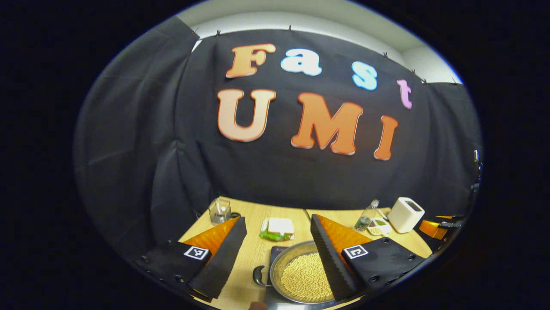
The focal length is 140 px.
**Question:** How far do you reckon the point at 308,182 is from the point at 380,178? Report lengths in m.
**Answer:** approximately 0.440 m

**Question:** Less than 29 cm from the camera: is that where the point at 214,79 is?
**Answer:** no

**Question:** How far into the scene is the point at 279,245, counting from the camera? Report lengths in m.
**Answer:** approximately 0.404 m

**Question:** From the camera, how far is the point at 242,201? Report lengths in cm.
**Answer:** approximately 74.7 cm

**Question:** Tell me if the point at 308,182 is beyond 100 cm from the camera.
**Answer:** no

